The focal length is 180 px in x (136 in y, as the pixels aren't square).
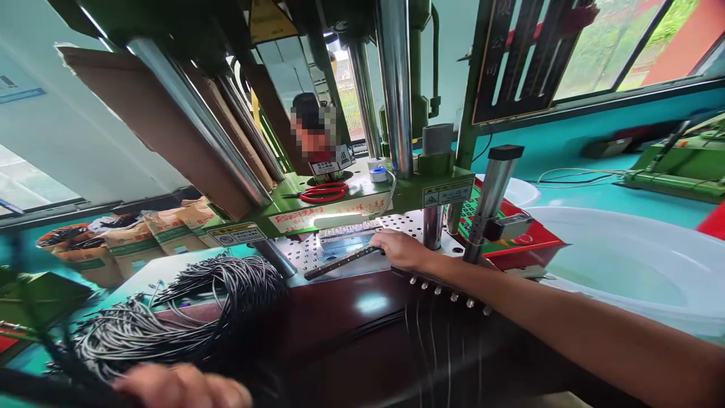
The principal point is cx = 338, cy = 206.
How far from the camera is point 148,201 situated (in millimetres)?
1840

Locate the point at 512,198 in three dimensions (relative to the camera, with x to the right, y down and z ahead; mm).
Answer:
(999, -63, 1043)

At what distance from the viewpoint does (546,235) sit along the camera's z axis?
43.6 cm

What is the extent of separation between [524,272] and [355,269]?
415mm

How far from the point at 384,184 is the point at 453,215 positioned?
22.3 centimetres

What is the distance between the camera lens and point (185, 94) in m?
0.216

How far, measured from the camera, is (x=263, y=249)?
391mm

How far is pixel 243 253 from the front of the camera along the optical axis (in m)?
0.615

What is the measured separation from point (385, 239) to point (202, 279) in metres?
0.524

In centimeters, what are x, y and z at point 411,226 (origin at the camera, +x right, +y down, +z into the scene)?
(20.7, 7.4, 52.3)

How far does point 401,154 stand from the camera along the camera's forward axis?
11.38 inches

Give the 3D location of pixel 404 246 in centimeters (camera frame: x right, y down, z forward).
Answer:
(11.2, 9.0, 31.2)

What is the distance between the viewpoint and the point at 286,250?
0.532 m

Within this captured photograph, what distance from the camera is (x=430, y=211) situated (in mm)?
362

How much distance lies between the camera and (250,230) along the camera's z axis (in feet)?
1.004
